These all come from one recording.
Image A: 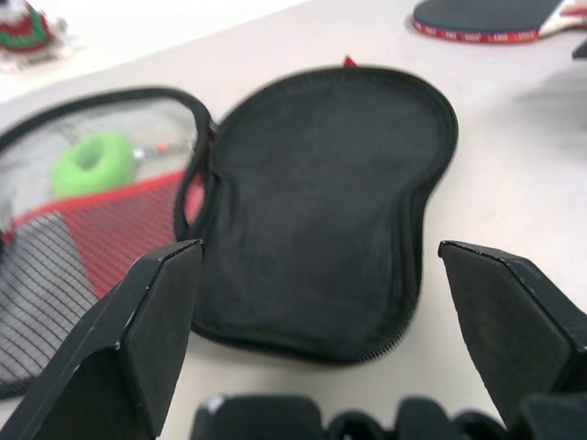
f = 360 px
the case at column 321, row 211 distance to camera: 8.5 in
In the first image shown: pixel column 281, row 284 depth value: 7.3 in
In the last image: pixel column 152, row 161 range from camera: 10.9 in
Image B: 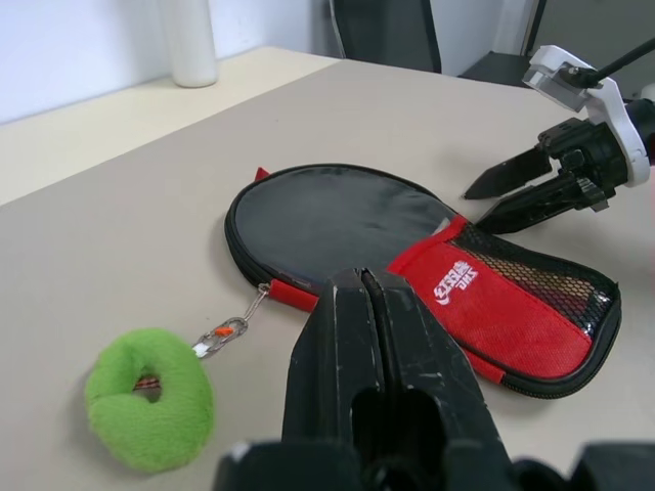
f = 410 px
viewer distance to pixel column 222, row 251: 12.2 in
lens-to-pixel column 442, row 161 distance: 16.6 in
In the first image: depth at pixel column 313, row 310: 6.8 in
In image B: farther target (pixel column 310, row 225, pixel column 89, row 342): pixel column 310, row 225
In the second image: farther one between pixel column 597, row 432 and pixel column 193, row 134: pixel column 193, row 134
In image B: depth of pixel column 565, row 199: 11.2 in
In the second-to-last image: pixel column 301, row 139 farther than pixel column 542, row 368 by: 7.8 in
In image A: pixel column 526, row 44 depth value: 13.4 in
